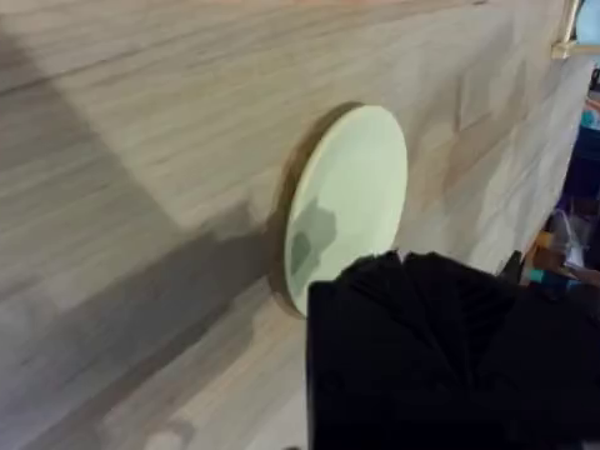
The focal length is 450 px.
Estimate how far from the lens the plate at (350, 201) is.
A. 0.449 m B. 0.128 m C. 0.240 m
C
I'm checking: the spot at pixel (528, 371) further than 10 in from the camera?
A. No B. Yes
A
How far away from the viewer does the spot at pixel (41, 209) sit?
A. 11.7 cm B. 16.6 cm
A
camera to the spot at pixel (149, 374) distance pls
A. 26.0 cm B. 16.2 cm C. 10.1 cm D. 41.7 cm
B
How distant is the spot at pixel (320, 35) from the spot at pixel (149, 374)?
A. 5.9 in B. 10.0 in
A
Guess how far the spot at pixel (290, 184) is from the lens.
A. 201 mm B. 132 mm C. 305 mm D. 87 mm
A
